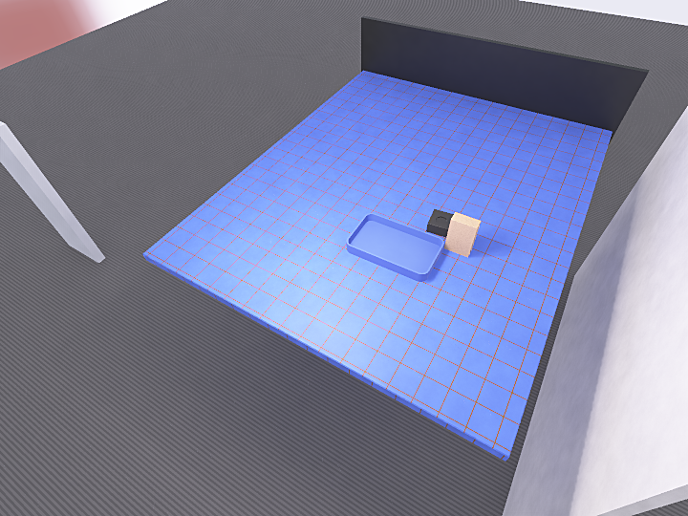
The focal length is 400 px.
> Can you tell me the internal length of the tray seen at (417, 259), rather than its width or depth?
23.2 centimetres
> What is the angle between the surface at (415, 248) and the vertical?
90°
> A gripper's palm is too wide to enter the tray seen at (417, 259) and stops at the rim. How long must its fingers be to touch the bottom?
2.7 centimetres
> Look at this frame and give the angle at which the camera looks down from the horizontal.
50°
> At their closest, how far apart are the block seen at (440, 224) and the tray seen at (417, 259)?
3.2 centimetres
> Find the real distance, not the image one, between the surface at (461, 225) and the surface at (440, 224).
11.5 centimetres
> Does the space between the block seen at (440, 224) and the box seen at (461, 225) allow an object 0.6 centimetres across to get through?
yes
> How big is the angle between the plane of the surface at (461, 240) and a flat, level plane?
90°
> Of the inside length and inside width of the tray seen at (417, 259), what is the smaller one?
13.6 centimetres
